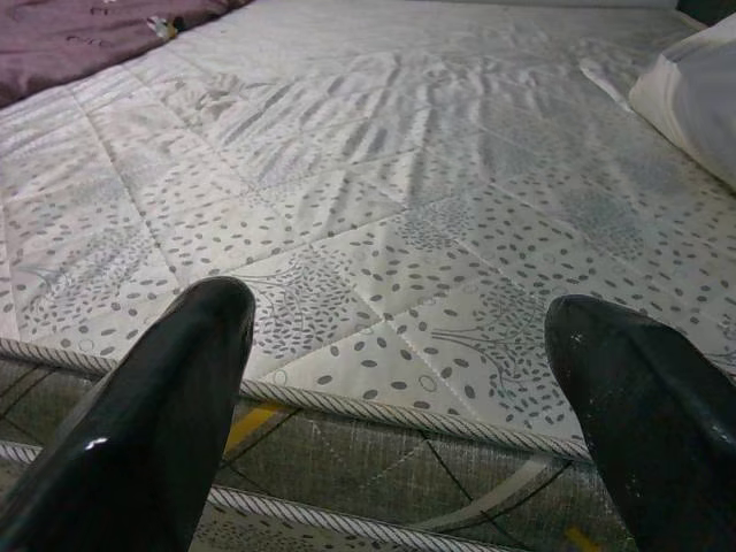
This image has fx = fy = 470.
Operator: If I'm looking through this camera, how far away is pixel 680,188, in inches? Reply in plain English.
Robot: I'd estimate 18.3 in.
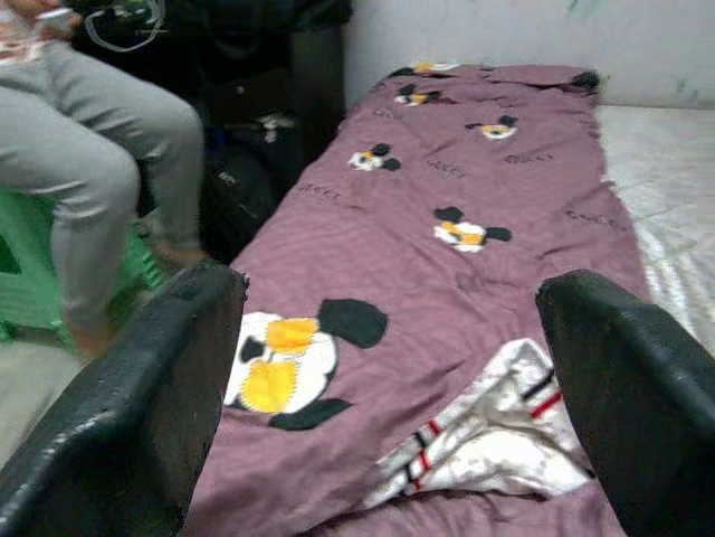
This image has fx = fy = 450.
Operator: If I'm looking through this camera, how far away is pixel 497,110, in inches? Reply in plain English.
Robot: I'd estimate 46.5 in.
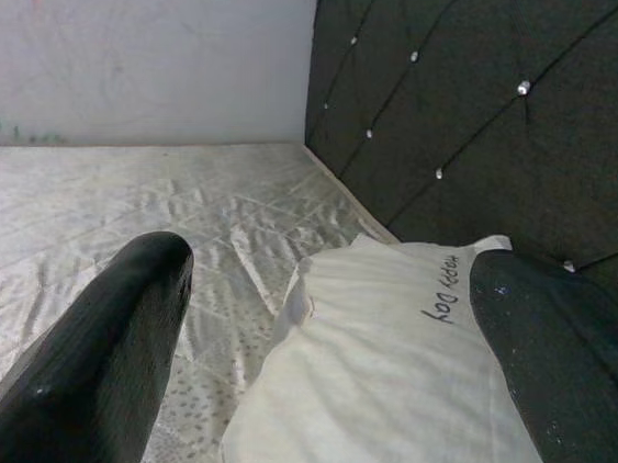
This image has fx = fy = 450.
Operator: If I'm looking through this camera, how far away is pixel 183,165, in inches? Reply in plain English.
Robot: I'd estimate 45.7 in.
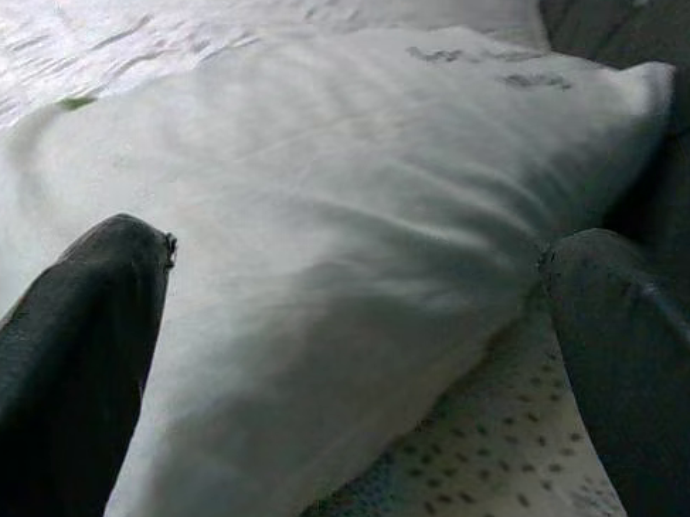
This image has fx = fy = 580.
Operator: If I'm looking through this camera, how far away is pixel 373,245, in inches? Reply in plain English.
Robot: I'd estimate 10.6 in.
